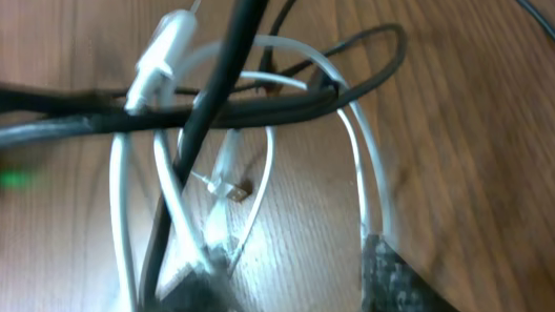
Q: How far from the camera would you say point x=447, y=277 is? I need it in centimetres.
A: Looks like 20.5 cm.
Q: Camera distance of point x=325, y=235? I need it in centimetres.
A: It's about 23.5 cm away.
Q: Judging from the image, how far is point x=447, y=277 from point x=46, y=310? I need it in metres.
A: Somewhere around 0.316 m.
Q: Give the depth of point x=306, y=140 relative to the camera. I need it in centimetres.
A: Depth: 25.6 cm.
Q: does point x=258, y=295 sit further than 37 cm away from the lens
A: No
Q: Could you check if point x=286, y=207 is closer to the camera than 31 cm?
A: Yes
